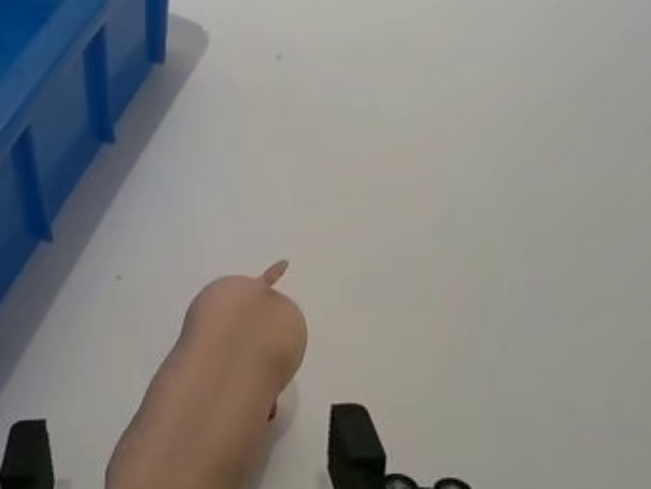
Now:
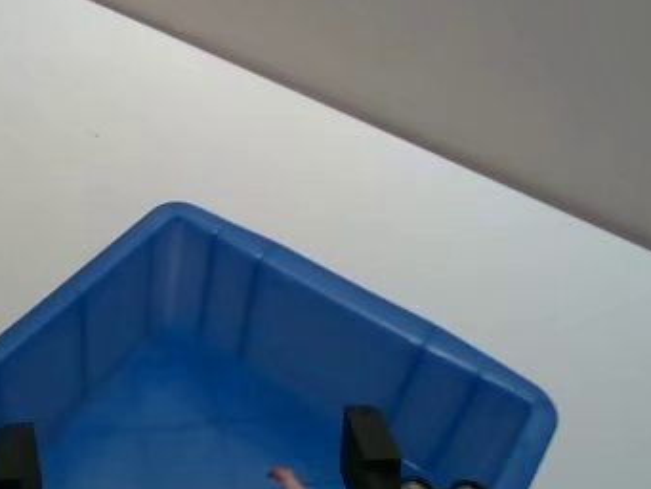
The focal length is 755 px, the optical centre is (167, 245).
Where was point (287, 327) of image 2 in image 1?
out of view
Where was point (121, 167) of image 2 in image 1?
out of view
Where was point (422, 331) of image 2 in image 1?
out of view
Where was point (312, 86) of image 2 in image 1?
out of view
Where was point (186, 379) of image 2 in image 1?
out of view
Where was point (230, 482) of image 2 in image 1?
out of view
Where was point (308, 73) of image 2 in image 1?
out of view
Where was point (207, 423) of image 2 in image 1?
out of view
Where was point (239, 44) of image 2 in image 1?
out of view
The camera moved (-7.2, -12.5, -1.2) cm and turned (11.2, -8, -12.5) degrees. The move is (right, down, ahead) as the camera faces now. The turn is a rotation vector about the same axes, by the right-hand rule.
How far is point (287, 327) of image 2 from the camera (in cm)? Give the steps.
In image 1: out of view, so can't triangulate
Depth by eye: about 32.7 cm
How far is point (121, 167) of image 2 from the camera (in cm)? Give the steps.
In image 1: out of view, so can't triangulate
Depth by eye: about 47.3 cm
